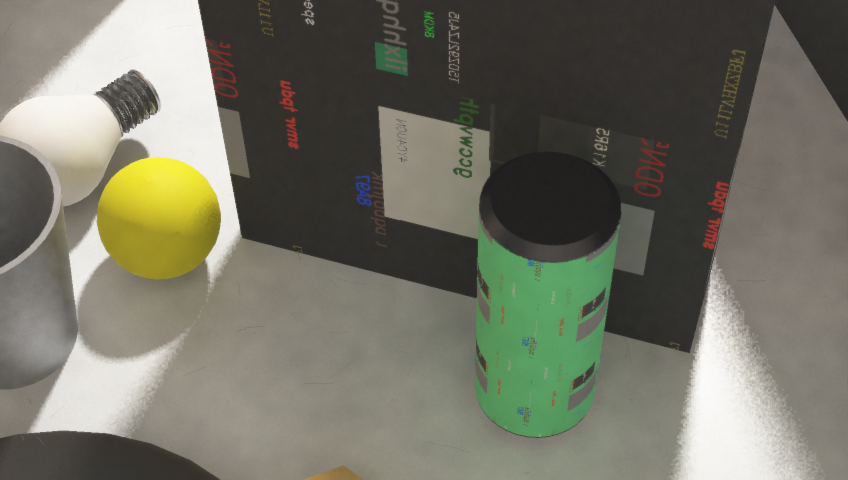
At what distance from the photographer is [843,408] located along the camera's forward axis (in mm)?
628

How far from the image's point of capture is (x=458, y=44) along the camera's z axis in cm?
54.3

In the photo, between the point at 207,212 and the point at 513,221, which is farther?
the point at 207,212

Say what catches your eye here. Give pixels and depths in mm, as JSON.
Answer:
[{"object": "can", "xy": [543, 290], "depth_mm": 532}]

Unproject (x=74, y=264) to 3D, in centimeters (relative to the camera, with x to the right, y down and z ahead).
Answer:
(-16.7, 1.2, 68.4)

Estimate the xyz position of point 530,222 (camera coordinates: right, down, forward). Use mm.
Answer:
(39, -6, 524)

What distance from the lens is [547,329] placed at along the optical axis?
1.811ft

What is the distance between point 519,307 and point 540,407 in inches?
2.74

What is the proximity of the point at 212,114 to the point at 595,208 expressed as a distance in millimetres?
282

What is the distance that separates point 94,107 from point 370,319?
0.170 meters

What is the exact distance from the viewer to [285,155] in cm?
63.0

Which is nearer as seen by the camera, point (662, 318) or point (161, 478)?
point (161, 478)

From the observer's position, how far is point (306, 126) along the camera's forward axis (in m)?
0.610

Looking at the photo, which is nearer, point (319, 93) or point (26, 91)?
point (319, 93)

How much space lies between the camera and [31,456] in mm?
596

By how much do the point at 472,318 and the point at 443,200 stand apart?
0.070m

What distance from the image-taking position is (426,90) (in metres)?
0.568

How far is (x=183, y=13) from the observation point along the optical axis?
79.1cm
